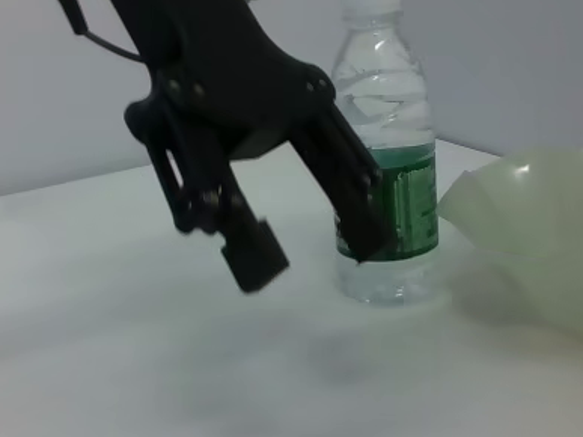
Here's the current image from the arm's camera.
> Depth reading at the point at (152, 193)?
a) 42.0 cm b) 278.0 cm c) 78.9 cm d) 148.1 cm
c
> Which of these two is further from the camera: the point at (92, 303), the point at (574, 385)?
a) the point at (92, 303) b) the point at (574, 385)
a
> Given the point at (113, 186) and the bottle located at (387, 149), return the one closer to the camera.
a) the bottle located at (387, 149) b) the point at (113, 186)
a
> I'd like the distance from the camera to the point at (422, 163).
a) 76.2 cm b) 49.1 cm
b
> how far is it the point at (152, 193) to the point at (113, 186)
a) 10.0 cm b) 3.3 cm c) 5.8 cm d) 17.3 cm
c
